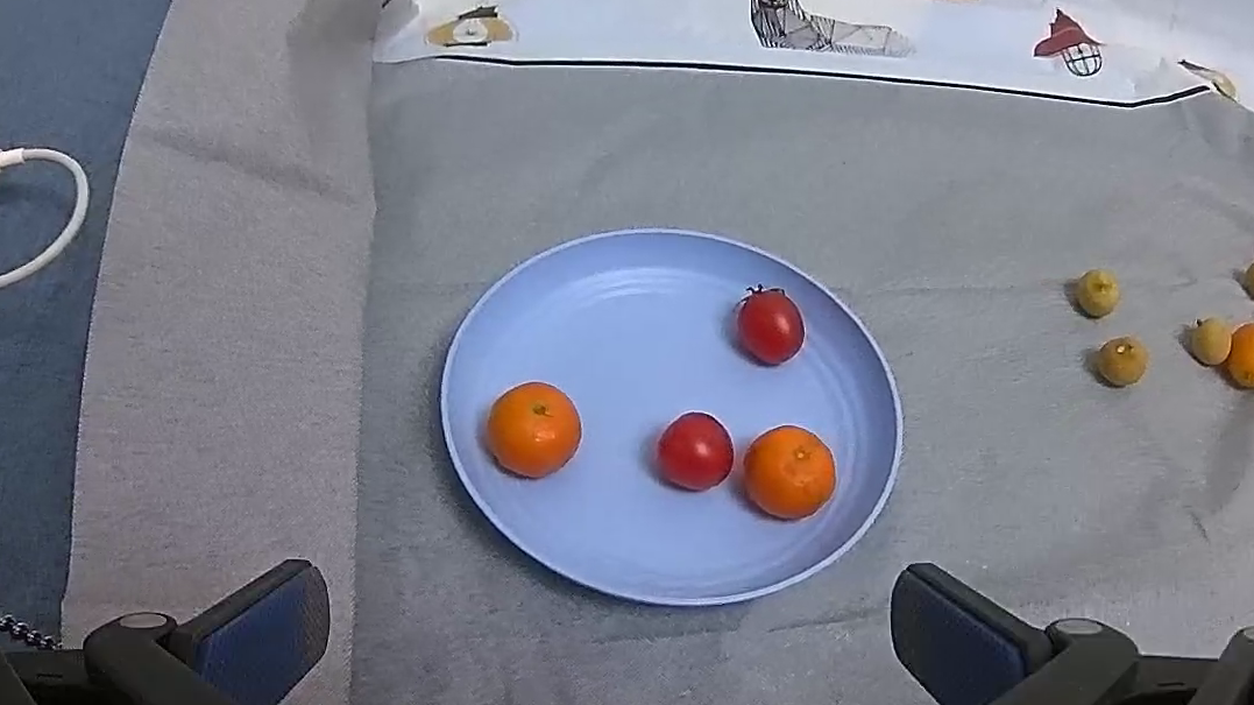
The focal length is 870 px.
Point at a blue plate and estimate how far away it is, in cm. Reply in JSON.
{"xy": [624, 321], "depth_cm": 40.2}
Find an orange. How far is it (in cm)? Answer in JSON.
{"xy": [786, 467], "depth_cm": 32.9}
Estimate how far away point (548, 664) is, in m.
0.30
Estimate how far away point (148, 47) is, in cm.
31.5
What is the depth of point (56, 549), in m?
0.24
